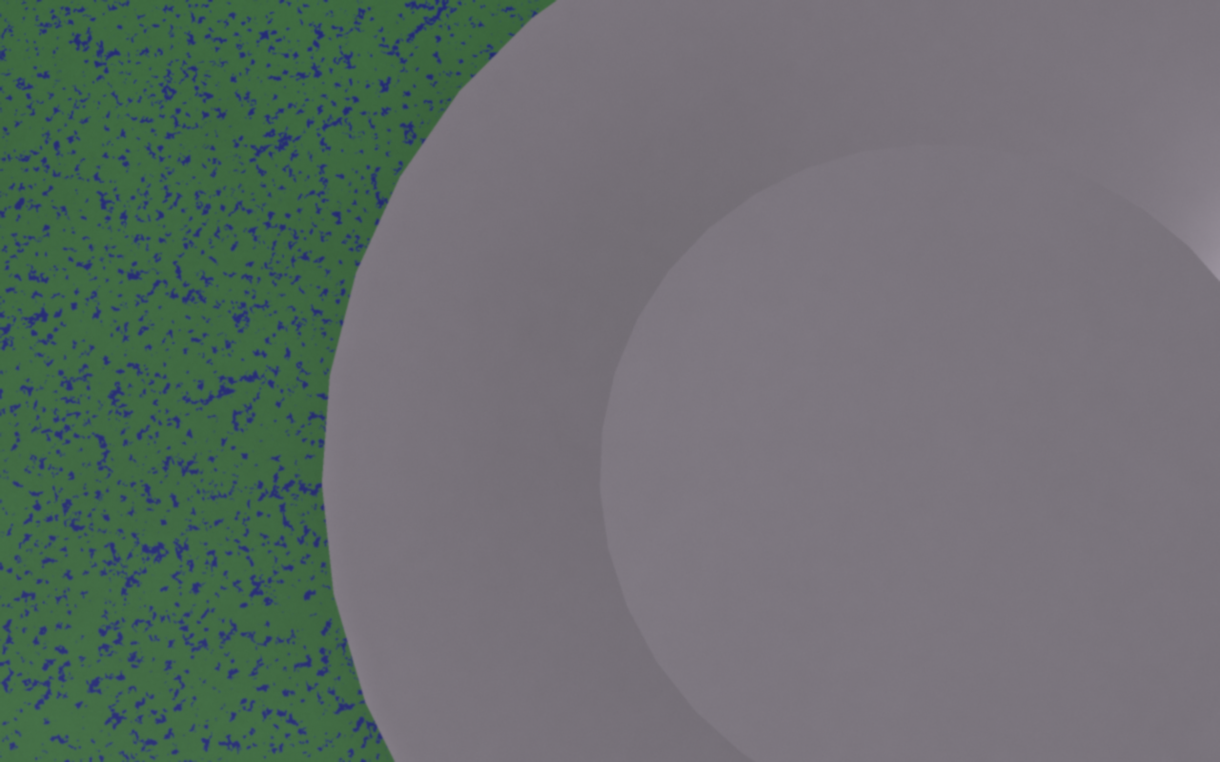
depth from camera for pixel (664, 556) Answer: Approximately 323 millimeters.
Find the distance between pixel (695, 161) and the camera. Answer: 334 millimeters.
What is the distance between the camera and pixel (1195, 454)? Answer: Roughly 327 millimeters from the viewpoint.
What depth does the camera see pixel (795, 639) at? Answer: 320 millimeters.
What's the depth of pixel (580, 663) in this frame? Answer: It's roughly 314 millimeters from the lens.
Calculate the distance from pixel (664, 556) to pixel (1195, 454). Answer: approx 81 millimeters
